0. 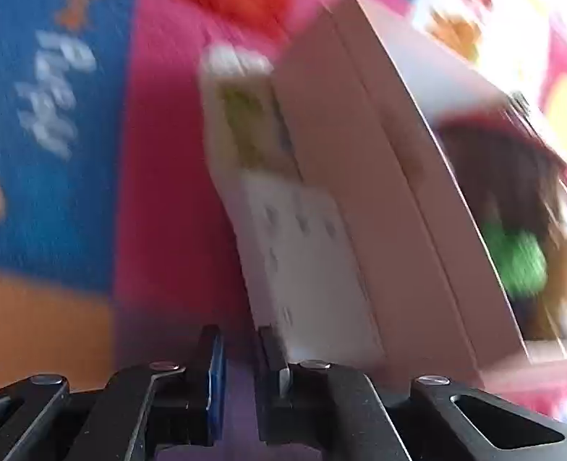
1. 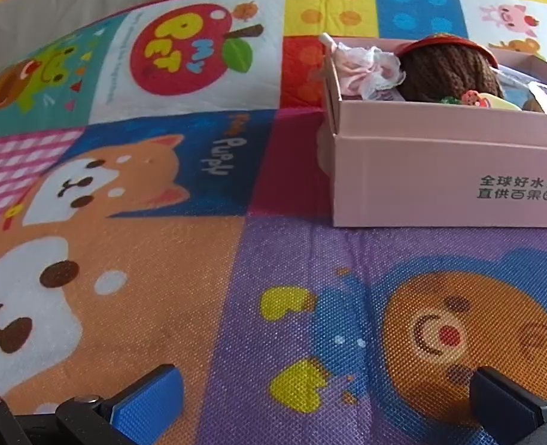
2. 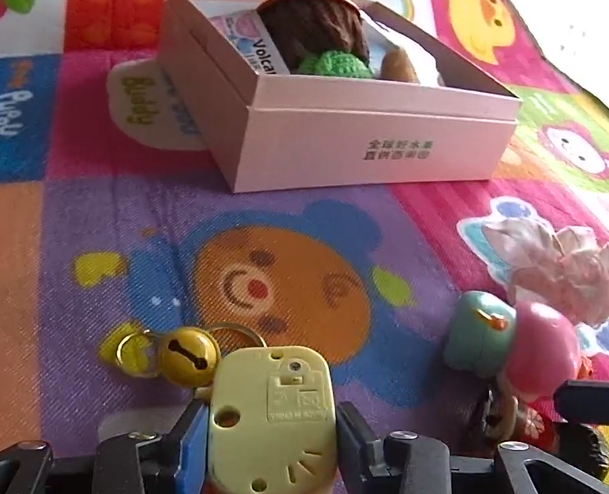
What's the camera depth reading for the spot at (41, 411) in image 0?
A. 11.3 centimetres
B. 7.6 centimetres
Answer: B.
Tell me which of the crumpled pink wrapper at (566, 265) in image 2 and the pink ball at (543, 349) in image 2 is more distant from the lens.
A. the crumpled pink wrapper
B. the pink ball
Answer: A.
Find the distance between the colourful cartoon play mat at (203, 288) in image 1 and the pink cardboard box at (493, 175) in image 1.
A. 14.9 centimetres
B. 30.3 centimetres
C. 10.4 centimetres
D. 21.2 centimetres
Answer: A.
